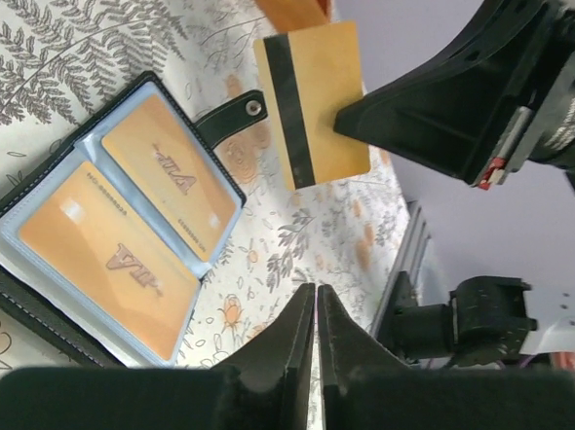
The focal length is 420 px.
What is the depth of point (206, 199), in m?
0.253
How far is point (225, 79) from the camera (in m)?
0.317
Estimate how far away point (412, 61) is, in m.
0.632
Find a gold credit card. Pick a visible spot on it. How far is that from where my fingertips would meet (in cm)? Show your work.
Where the fingertips would meet: at (316, 290), depth ≈ 14.9 cm
Gold credit card: at (87, 233), depth ≈ 17.5 cm
Ahead = object depth − fingertip depth = 17.5 − 14.9 = 2.6 cm
Right of the fingertips ≈ -9.7 cm
Down from the fingertips ≈ -2.0 cm
Distance = √(ahead² + right² + down²) = √(2.6² + (-9.7)² + (-2.0)²) = 10.2 cm
